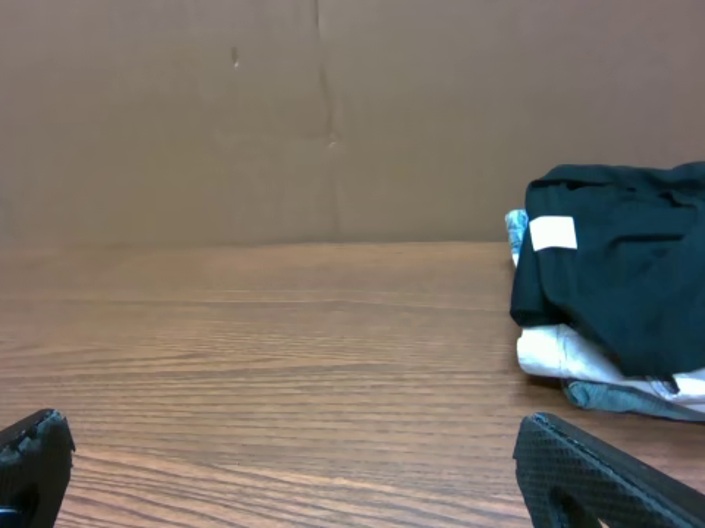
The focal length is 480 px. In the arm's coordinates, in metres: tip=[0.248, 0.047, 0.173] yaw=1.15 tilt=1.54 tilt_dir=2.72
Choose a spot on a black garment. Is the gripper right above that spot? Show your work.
Black garment: pixel (657, 286)
Where the gripper would land: below the picture
Gap right in the picture ≈ 0.218 m
Gap up in the picture ≈ 0.189 m
Picture right, in the arm's axes = (cos(yaw), sin(yaw)) = (cos(1.15), sin(1.15)) = (0.408, 0.913)
Picture up, in the arm's axes = (-sin(yaw), cos(yaw)) = (-0.913, 0.408)
Move = gap right × picture right + gap up × picture up = 0.218 × (0.408, 0.913) + 0.189 × (-0.913, 0.408) = (-0.084, 0.276) m
Goal = tip + move = (0.248, 0.047) + (-0.084, 0.276) = (0.164, 0.323) m
Distance to move = √((-0.084)² + 0.276²) = 0.288 m
Lined up (within 0.02 m)? 0.288 ≥ 0.02, so no
